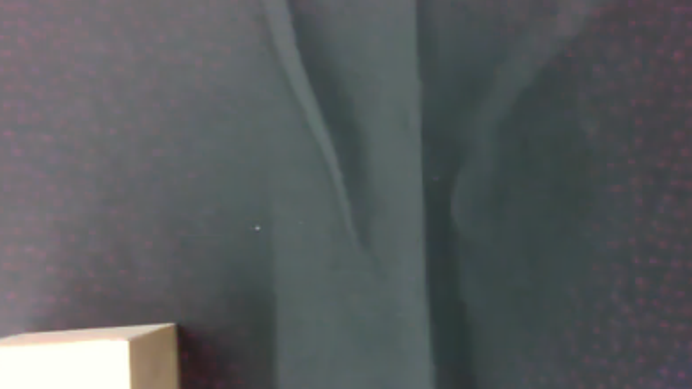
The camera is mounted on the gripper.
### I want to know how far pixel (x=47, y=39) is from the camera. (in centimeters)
About 33.1 centimeters

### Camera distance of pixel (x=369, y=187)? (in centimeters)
About 31.8 centimeters

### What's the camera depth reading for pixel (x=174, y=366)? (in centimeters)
About 31.3 centimeters

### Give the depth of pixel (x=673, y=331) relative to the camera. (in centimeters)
About 30.7 centimeters

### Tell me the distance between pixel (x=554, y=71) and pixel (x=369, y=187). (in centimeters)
About 8.7 centimeters

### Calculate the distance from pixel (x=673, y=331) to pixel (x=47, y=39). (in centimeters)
About 27.4 centimeters

